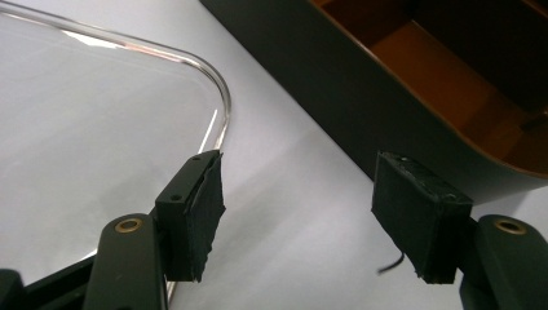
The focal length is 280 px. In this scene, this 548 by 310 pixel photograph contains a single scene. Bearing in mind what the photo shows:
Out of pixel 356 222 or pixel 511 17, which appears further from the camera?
pixel 511 17

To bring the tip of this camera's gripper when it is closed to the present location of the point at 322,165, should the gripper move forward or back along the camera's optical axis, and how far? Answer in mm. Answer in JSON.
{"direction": "forward", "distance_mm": 46}

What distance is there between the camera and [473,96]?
19.3 centimetres

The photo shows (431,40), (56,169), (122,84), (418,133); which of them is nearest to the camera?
(418,133)

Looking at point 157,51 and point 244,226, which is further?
point 157,51

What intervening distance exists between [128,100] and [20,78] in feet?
0.20

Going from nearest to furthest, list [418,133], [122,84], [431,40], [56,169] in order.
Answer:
1. [418,133]
2. [56,169]
3. [122,84]
4. [431,40]

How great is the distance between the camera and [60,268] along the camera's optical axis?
0.12m

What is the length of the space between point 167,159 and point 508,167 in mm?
148

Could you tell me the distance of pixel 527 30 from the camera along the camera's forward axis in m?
0.17

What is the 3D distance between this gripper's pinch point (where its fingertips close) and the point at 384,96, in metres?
0.05

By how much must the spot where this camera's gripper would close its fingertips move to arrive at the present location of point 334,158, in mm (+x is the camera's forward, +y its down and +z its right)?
(49, -6, 25)

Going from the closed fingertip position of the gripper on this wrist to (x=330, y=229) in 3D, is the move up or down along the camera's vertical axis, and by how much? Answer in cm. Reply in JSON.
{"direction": "down", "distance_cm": 3.1}

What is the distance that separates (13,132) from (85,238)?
0.07 metres

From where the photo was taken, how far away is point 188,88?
16.8cm

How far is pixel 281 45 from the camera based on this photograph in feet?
0.50

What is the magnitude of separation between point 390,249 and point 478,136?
0.10m

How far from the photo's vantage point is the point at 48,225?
0.13 metres

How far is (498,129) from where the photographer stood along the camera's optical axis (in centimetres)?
18.4

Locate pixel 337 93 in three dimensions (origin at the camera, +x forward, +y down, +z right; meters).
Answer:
(0.140, -0.031, 0.032)

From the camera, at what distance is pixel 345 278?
0.14 metres

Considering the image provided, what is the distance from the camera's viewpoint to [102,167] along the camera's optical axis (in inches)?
5.59

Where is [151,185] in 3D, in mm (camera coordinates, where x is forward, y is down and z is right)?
(142, 15, -62)

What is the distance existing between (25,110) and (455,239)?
0.654 feet

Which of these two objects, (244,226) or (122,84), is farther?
(122,84)

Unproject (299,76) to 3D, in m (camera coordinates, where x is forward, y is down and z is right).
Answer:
(0.157, -0.044, 0.014)

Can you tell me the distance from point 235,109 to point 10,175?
11.5 centimetres
